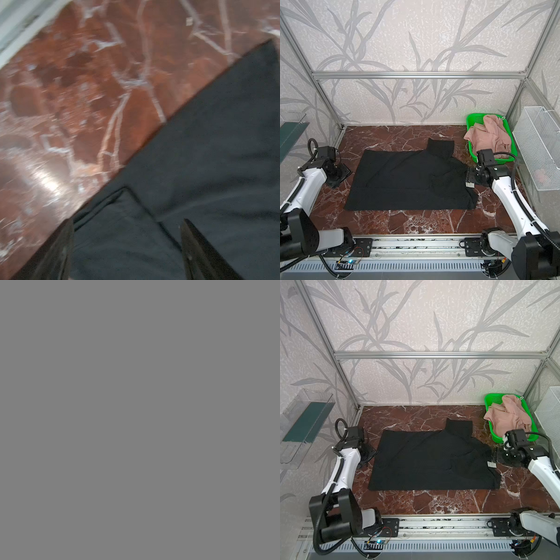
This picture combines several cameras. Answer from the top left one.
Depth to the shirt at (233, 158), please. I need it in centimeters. 21.6
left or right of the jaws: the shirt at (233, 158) right
